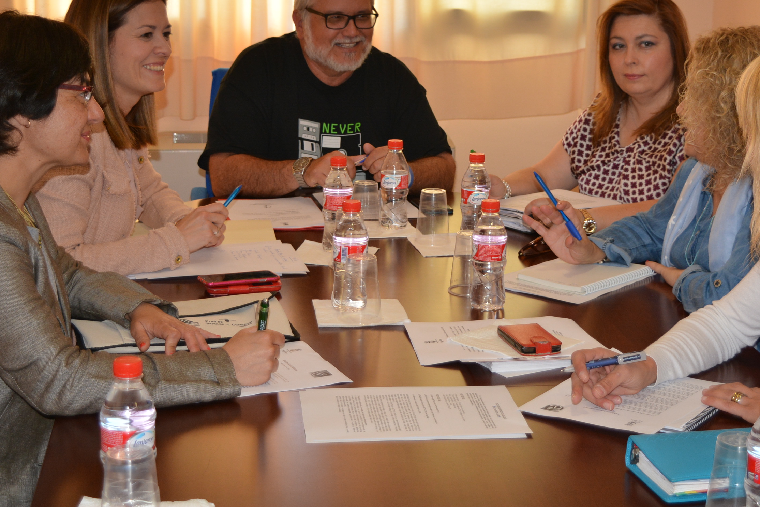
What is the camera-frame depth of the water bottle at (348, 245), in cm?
253.7
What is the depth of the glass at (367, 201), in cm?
313.7
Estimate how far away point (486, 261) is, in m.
2.536
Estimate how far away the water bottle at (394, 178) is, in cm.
321.2
